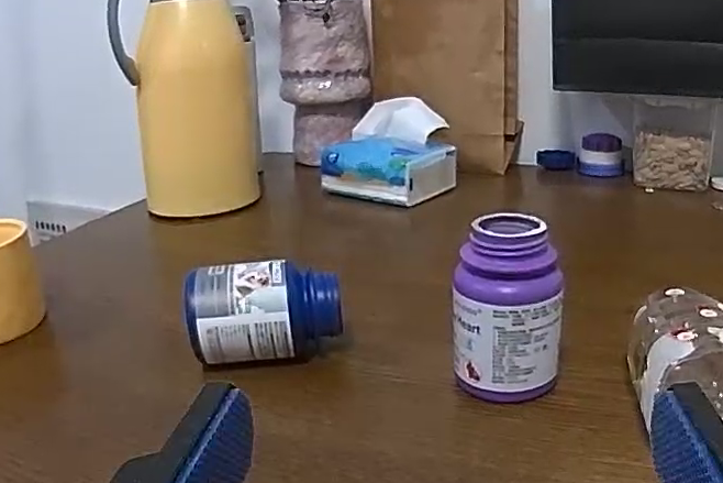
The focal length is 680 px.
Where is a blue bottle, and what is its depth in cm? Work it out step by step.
Location: (260, 313)
Edges: (257, 261), (268, 362)
Span in pixels = sqrt((268 - 257)^2 + (362 - 261)^2) = 102 px
Physical span: about 6.3 cm
Distance from the camera = focal length * physical span / span in pixels = 680 * 6.3 / 102 = 42.0 cm
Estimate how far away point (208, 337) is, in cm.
39.1
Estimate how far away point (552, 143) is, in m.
0.95
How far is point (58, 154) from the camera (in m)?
1.30
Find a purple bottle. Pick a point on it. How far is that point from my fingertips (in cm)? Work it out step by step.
Where the fingertips would meet: at (458, 393), depth: about 12.9 cm
Purple bottle: at (508, 307), depth: about 36.0 cm
Forward = object depth - fingertip depth = 36.0 - 12.9 = 23.1 cm
Right of the fingertips: about 2.9 cm
Down from the fingertips: about 1.7 cm
Total distance = sqrt(forward^2 + right^2 + down^2) = sqrt(23.1^2 + 2.9^2 + 1.7^2) = 23.3 cm
